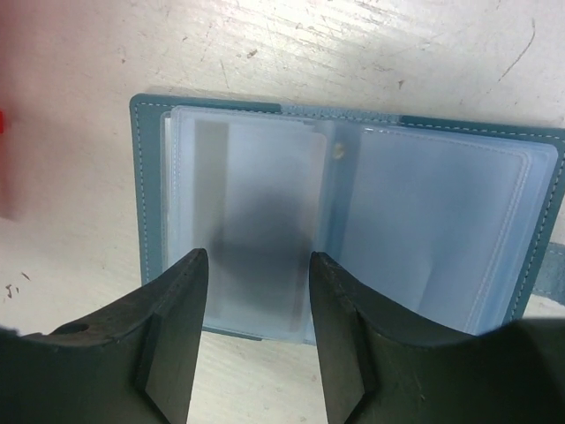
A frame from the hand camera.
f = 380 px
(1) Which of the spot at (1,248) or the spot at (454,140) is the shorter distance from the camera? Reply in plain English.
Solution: Comparing the spot at (1,248) with the spot at (454,140), the nearer to the camera is the spot at (454,140).
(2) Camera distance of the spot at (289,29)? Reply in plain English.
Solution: Measured from the camera, the spot at (289,29) is 13.6 cm away.
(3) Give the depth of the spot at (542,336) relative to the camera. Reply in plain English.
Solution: Looking through the camera, the spot at (542,336) is about 3.4 cm away.
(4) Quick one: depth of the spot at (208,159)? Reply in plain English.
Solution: The camera's distance to the spot at (208,159) comes out to 15.0 cm.
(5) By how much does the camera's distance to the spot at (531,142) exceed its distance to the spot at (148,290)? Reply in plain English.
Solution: The depth offset of the spot at (531,142) relative to the spot at (148,290) is 3.5 cm.
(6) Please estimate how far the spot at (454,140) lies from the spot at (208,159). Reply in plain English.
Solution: A straight line from the spot at (454,140) to the spot at (208,159) would be 8.9 cm long.
